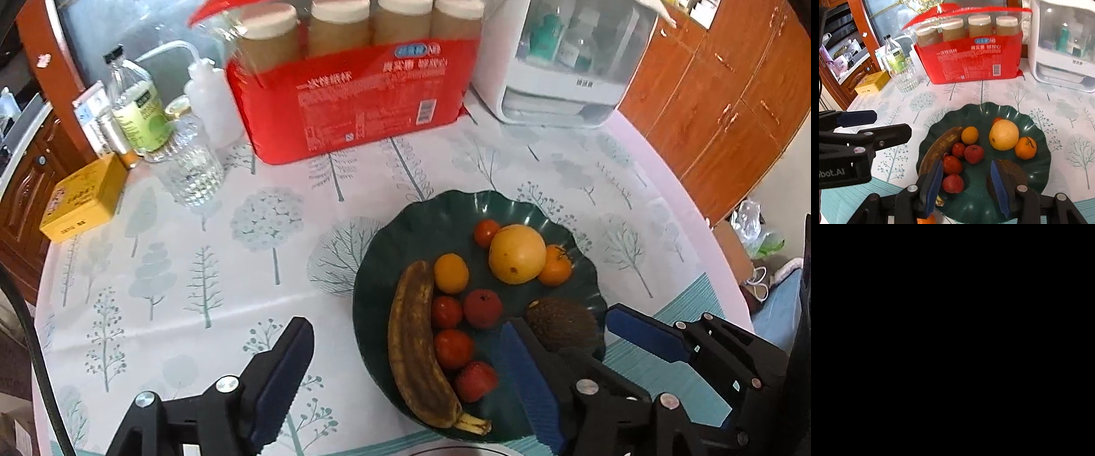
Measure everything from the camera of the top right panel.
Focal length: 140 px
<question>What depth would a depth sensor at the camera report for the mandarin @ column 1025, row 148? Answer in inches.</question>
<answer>7.8 inches</answer>
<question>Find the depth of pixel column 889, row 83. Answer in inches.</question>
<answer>21.3 inches</answer>
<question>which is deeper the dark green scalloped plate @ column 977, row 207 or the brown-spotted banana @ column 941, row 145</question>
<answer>The brown-spotted banana</answer>
